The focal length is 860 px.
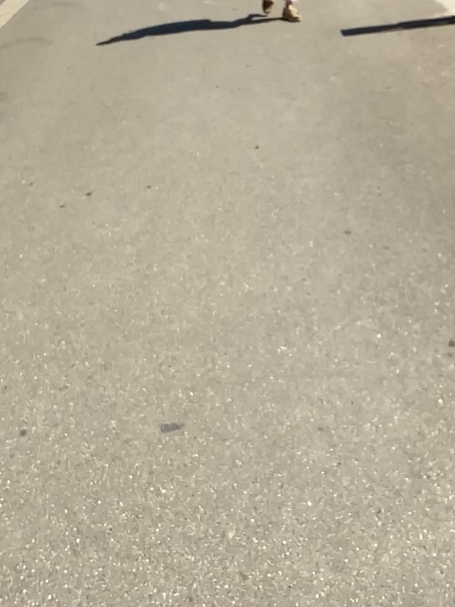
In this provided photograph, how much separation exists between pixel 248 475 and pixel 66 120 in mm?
2932

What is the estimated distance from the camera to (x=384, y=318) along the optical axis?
2596 millimetres

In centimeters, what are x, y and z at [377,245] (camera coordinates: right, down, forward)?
(52, -20, 300)

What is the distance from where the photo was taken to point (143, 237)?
10.6 feet

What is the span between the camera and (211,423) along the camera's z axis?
224 centimetres

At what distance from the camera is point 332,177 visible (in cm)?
357

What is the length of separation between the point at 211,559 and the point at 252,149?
2.41 m

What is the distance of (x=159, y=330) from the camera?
2.65 meters

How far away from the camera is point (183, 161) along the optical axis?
12.7 feet

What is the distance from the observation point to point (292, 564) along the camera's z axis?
72.1 inches

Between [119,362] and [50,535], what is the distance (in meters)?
0.66

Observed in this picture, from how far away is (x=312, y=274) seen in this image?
287 centimetres

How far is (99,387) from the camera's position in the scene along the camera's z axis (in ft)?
7.92

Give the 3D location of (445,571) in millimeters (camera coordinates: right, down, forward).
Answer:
(438, 536, 1777)

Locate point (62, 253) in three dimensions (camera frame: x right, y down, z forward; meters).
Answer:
(-0.60, -0.18, 3.15)
